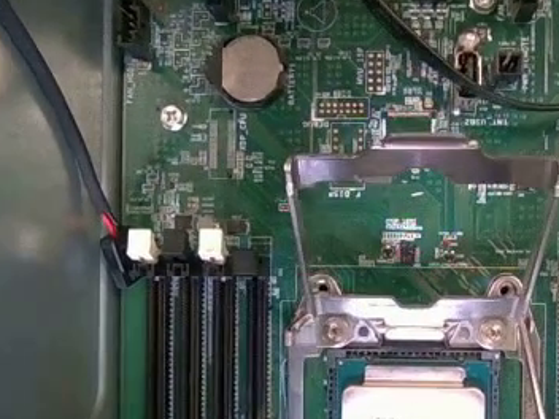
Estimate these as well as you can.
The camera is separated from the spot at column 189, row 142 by 20.2 cm.
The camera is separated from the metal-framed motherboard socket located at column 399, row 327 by 17.9 cm.
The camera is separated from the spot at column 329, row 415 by 18.2 cm.
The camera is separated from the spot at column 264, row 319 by 18.9 cm.
